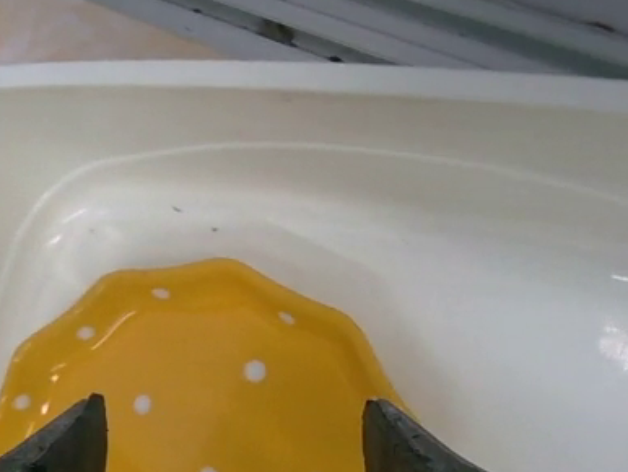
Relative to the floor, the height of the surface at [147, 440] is 1.7 cm.
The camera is 26.4 cm above the floor.
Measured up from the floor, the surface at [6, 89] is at 8.1 cm.
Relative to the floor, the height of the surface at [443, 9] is 0.0 cm.
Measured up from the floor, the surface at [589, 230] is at 2.4 cm.
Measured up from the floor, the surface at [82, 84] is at 8.2 cm.
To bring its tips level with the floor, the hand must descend 12.6 cm.
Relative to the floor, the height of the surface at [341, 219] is 1.5 cm.
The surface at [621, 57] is 0.0 cm above the floor.
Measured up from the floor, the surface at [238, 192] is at 1.8 cm.
